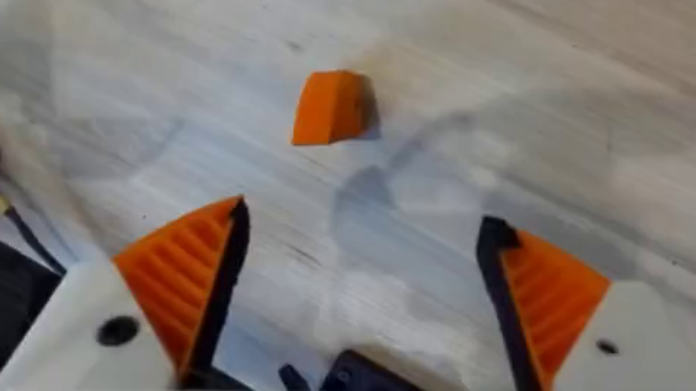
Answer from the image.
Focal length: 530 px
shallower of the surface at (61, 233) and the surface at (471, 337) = The surface at (471, 337)
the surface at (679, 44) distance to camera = 29 cm
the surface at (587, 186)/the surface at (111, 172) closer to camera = The surface at (587, 186)
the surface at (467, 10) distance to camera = 32 cm
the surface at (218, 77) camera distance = 36 cm
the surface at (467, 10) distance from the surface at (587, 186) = 13 cm
